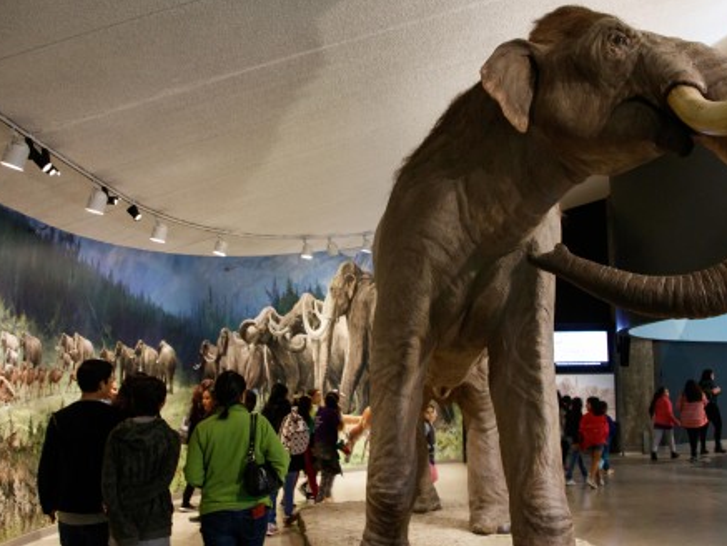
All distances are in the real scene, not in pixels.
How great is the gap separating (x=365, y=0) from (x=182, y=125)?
197 centimetres

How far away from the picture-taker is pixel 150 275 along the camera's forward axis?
10502mm

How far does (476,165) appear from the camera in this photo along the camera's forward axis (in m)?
2.89

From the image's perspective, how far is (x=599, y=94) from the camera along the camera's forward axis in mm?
2365

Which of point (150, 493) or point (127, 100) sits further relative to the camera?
point (127, 100)

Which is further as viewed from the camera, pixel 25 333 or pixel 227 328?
pixel 227 328

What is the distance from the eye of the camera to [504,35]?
5383 mm

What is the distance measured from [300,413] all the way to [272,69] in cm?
340

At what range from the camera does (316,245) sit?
11.8 m

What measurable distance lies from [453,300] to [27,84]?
121 inches

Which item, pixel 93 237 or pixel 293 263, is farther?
pixel 293 263

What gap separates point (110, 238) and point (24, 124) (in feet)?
13.9

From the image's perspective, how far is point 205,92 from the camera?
16.6 ft

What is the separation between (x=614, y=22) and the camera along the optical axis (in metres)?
2.40

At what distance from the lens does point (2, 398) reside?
6863 mm

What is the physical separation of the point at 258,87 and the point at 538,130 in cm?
299

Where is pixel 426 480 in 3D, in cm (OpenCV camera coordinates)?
(50, 162, 561)

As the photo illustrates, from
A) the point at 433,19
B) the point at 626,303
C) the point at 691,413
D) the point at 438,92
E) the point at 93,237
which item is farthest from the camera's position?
the point at 691,413

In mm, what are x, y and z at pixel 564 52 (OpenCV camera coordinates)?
(726, -795, 2525)

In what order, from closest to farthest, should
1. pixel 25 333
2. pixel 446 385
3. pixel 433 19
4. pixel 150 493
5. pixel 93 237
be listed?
pixel 150 493
pixel 446 385
pixel 433 19
pixel 25 333
pixel 93 237

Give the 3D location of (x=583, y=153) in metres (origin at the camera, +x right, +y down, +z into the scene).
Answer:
(0.78, -0.42, 2.47)

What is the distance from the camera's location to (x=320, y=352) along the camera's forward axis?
12.7 m

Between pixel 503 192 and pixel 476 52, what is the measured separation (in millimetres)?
3152
